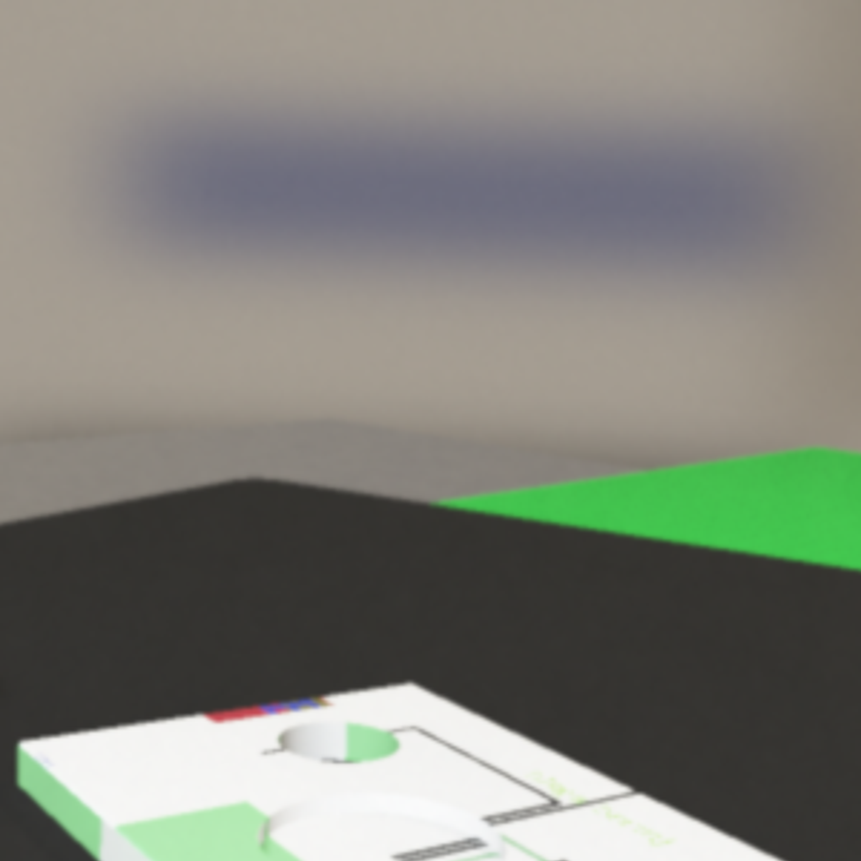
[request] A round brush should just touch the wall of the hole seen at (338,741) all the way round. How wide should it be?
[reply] approx. 3 centimetres
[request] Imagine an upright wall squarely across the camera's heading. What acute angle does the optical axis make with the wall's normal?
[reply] approx. 7 deg
